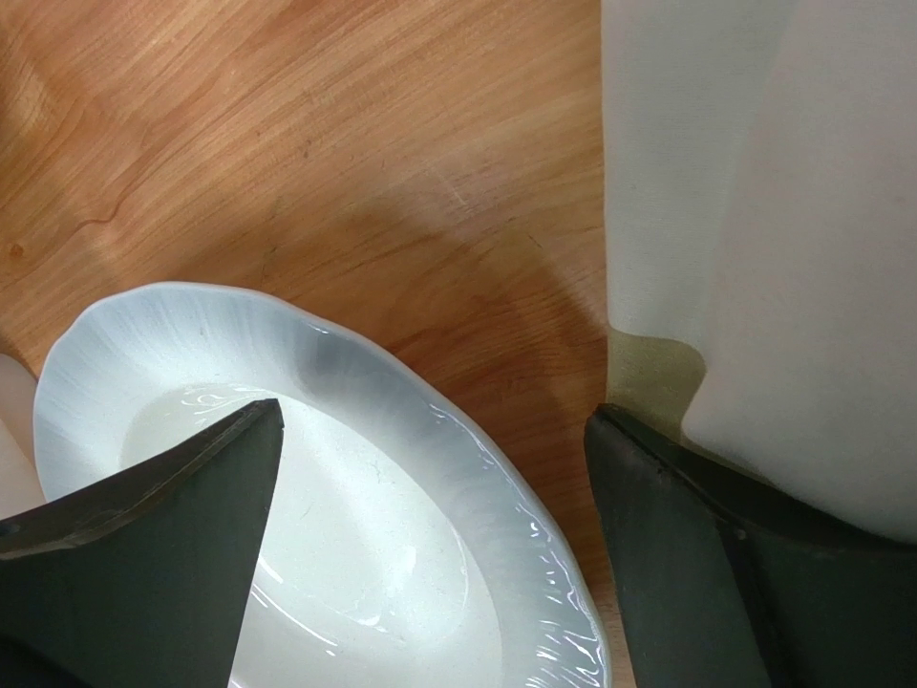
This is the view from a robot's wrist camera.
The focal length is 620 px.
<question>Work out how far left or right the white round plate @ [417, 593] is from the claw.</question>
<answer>Left 5 millimeters</answer>
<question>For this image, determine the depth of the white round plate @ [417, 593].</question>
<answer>~219 millimeters</answer>
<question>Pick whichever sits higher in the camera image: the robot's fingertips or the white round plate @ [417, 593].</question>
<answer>The robot's fingertips</answer>
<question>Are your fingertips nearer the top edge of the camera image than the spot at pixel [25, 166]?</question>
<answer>No</answer>
